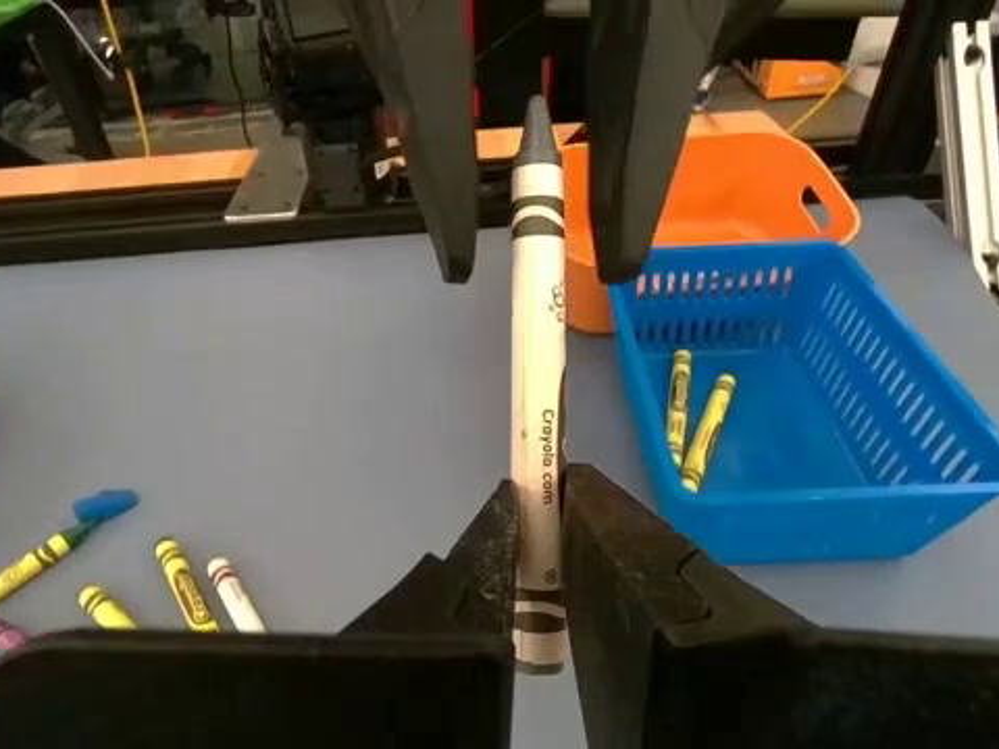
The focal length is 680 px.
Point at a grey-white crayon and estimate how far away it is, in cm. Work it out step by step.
Location: (535, 356)
Edge pixels: (535, 96), (541, 673)
Size in pixels = √((541 - 535)² + (673 - 96)²) = 577 px
True size ≈ 8.9 cm
Depth = focal length × true size / size in pixels = 680 × 8.9 / 577 = 10.5 cm
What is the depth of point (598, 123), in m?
0.124
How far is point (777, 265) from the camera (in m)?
0.318
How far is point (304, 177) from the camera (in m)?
0.489
